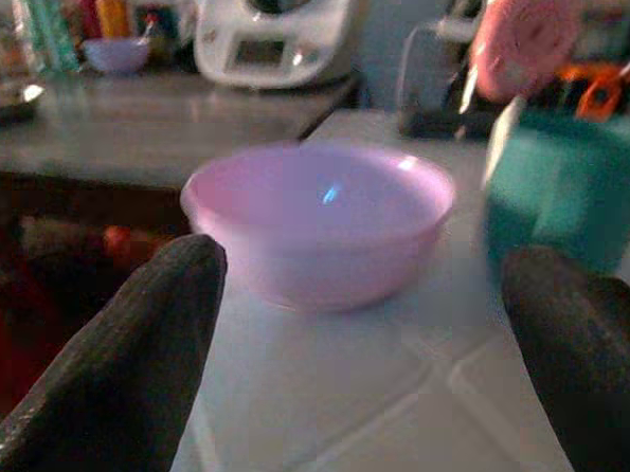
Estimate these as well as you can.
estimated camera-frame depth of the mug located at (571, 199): 7.5 inches
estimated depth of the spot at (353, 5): 28.0 inches
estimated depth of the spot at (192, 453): 6.2 inches
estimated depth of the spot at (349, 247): 7.0 inches
